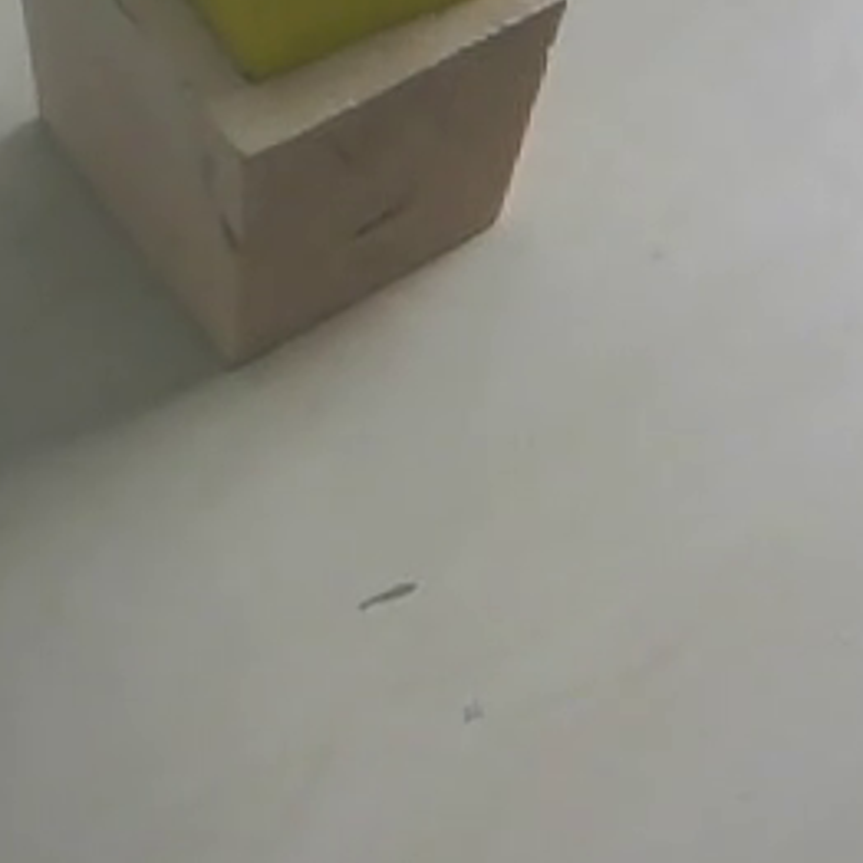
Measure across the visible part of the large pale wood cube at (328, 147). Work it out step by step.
Real size: about 10.7 cm
Edge pixels: (42, 100), (510, 177)
Size in the image = sqrt((510 - 42)^2 + (177 - 100)^2) = 474 px
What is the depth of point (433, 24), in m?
0.318
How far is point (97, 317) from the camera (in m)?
0.369
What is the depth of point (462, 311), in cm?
38.9
